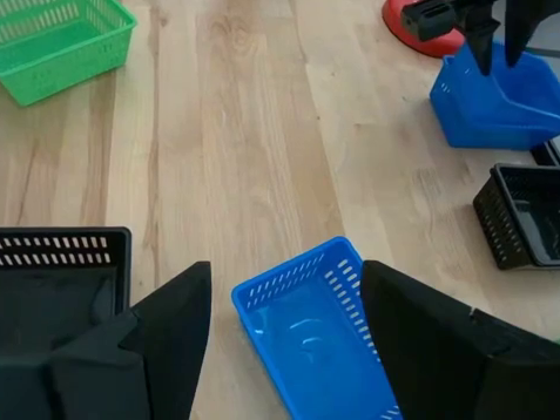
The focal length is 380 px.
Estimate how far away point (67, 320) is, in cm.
30.2
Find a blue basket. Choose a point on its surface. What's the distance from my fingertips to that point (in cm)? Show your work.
Where the fingertips would meet: pixel (287, 275), depth: about 10.9 cm
Blue basket: pixel (507, 109), depth: about 41.3 cm
Forward = object depth - fingertip depth = 41.3 - 10.9 = 30.4 cm
Right of the fingertips: about 27.2 cm
Down from the fingertips: about -13.0 cm
Distance = sqrt(forward^2 + right^2 + down^2) = sqrt(30.4^2 + 27.2^2 + (-13.0)^2) = 42.8 cm
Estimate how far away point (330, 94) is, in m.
0.481
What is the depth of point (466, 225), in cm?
42.7
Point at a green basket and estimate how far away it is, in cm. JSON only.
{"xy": [45, 42], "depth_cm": 43.1}
